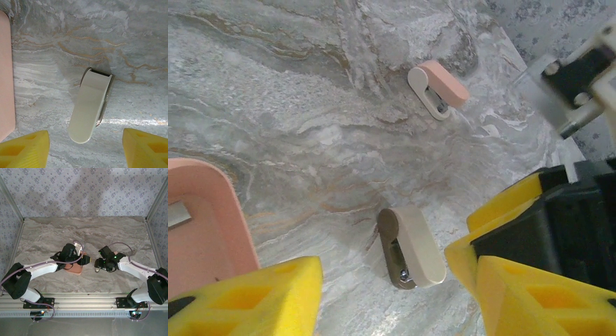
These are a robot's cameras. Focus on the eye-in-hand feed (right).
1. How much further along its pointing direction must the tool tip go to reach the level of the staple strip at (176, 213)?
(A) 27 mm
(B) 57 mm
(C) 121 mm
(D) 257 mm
B
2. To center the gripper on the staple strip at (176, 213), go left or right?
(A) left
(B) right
A
